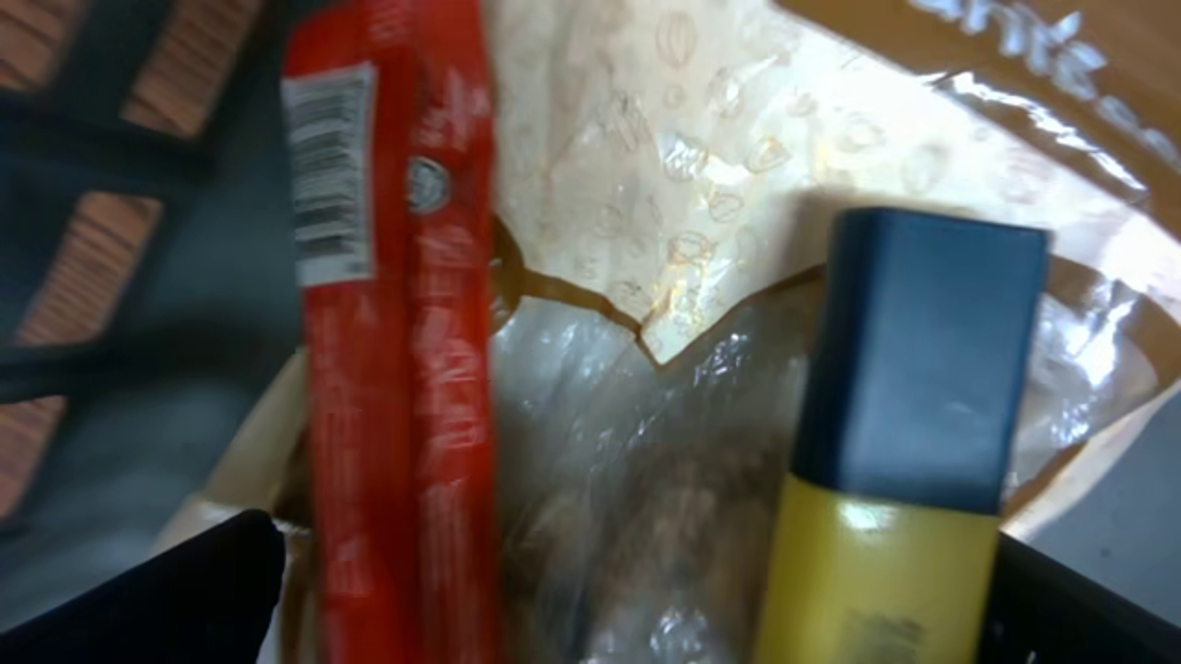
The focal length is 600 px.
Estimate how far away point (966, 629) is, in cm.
6.7
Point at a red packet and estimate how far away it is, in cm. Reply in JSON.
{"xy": [382, 71], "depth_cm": 7.5}
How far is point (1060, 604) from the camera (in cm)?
6.6
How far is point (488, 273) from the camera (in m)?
0.082
